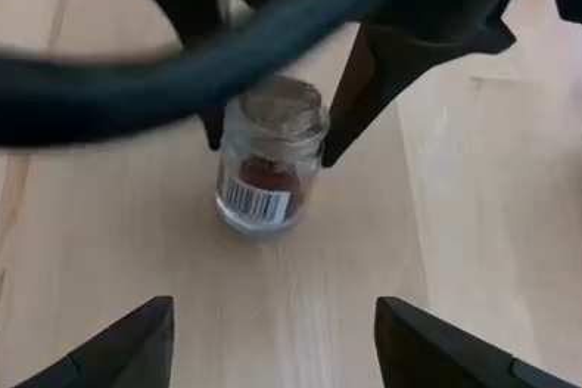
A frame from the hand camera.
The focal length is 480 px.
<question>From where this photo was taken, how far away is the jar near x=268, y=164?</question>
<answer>Estimated at 0.183 metres.</answer>
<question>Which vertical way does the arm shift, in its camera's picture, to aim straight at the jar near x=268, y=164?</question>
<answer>In the picture, up.</answer>
